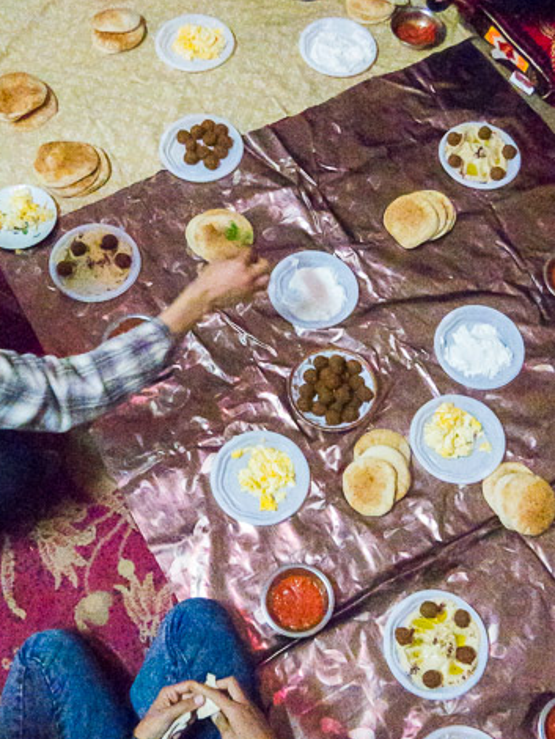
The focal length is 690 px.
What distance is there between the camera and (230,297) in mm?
2379

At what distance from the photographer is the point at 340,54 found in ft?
10.5

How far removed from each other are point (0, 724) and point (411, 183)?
2464mm

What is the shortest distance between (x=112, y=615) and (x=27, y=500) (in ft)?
1.70

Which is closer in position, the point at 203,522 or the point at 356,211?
the point at 203,522

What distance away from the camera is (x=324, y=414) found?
2.41 metres

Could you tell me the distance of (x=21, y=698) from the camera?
2087 mm

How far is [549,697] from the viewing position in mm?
2109

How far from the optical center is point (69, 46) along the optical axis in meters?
3.29

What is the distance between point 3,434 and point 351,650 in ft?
4.48

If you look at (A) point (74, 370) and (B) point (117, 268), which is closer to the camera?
(A) point (74, 370)

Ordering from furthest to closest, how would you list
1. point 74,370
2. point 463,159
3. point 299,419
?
point 463,159, point 299,419, point 74,370

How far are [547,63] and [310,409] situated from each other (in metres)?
1.95

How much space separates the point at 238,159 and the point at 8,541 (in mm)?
1741

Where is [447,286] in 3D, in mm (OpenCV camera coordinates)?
(665, -320, 2710)

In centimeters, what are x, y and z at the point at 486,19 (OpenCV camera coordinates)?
(96, -159, 323)

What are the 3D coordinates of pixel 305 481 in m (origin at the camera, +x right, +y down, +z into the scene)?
(0.10, 0.39, 2.36)

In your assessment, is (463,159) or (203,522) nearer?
(203,522)

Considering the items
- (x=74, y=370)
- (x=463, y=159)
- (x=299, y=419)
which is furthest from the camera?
(x=463, y=159)

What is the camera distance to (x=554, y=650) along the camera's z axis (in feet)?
7.11

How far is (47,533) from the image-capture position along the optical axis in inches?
99.2

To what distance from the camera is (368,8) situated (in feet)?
10.9

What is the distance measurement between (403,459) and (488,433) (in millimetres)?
329
